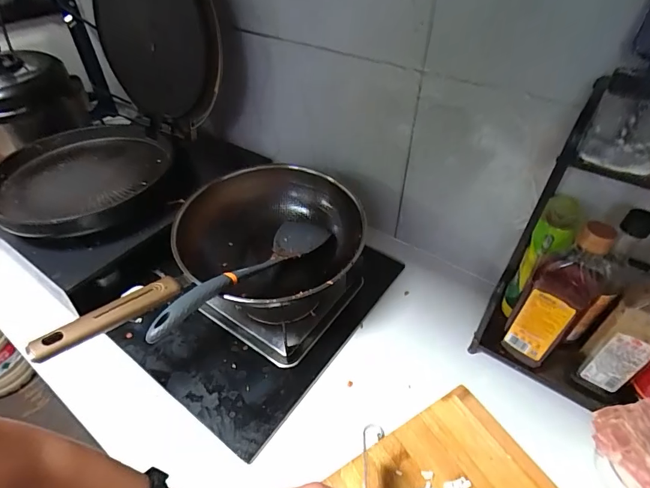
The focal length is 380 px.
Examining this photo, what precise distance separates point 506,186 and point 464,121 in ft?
0.404

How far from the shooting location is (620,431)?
44.8 cm

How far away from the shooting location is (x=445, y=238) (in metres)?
0.725

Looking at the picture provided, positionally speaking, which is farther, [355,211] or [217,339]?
[355,211]

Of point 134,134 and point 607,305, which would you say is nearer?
point 607,305

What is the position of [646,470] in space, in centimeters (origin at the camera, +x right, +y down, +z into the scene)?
(35.9, 25.3, 42.8)

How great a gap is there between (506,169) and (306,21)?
564 millimetres

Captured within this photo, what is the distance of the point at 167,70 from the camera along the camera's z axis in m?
0.813

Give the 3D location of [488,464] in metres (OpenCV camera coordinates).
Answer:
(0.206, 0.277, 0.481)

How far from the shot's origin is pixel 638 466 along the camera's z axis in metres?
0.434

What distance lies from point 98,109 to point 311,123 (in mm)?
743

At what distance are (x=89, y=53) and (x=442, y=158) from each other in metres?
0.993

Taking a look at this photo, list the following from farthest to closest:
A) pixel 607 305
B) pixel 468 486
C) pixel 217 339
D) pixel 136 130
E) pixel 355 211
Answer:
pixel 136 130 > pixel 355 211 > pixel 217 339 > pixel 607 305 > pixel 468 486

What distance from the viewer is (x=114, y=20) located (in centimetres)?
80.6

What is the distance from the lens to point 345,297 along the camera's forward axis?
2.249ft

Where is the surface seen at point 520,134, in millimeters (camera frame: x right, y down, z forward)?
(290, -162, 567)

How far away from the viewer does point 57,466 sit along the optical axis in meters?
0.294

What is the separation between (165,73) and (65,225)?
39.6 centimetres

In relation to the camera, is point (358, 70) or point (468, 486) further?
point (358, 70)

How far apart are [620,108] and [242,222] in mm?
558

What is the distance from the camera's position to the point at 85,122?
2.843ft

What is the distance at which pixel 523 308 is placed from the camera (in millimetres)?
519

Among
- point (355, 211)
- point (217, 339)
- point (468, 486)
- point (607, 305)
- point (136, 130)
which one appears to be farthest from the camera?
point (136, 130)
